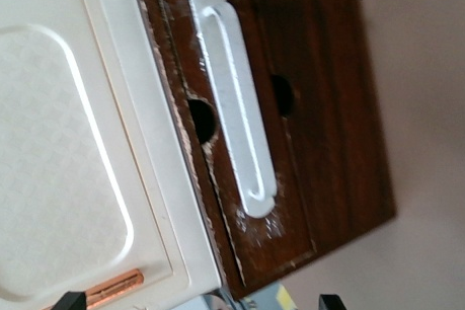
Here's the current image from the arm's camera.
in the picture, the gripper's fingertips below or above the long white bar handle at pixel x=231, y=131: Below.
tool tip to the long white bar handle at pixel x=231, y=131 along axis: 7 inches.
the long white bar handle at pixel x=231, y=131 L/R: Right.
